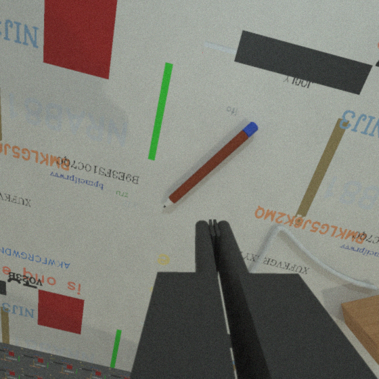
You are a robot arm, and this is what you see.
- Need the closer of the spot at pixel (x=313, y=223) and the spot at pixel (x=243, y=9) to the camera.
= spot at pixel (x=243, y=9)
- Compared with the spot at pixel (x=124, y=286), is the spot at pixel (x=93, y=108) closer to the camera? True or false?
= True.
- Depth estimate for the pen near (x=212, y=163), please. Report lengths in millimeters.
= 181
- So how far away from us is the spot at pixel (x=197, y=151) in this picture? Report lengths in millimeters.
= 189
